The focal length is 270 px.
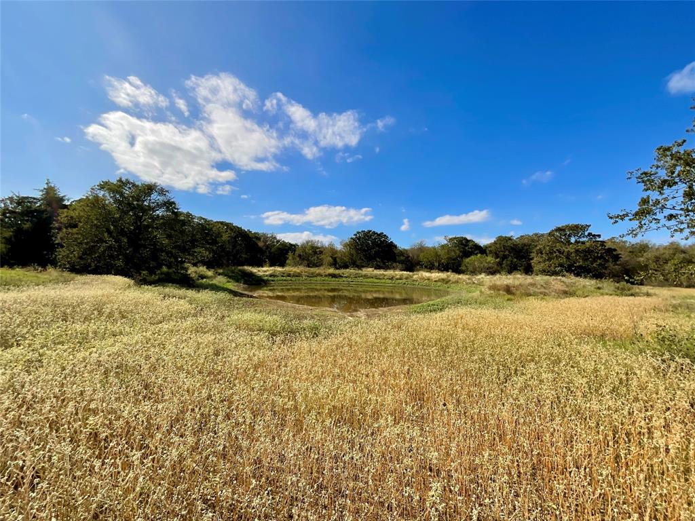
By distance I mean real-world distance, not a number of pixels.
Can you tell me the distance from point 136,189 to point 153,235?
4.16 metres

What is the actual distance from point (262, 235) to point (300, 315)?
62113 millimetres

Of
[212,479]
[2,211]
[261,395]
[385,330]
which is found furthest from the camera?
[2,211]

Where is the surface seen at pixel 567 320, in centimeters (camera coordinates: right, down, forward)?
(851, 233, 1066)

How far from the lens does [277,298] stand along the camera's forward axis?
24.6 m

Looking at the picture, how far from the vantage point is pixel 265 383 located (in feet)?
15.8

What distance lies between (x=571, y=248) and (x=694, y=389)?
48014 mm

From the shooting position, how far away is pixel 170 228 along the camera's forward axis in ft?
86.3

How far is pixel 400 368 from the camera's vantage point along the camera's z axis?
5.92 meters

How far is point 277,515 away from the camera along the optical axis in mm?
2600

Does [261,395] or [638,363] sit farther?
[638,363]

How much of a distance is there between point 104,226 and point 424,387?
29.5 m

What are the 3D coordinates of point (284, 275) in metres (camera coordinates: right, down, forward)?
(-9.98, 2.43, 43.69)

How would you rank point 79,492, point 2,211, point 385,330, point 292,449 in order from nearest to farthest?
point 79,492, point 292,449, point 385,330, point 2,211

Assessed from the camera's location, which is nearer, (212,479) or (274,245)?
(212,479)

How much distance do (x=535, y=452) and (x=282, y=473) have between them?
2945mm

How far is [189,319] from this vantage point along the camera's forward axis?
899 cm

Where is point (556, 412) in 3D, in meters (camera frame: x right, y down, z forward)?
(3.02, 2.20, 3.98)

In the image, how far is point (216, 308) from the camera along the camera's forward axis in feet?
43.5

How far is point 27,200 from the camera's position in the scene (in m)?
28.6

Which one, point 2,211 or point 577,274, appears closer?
point 2,211

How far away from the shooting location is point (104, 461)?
9.82ft

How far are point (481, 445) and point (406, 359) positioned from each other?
3.16 meters
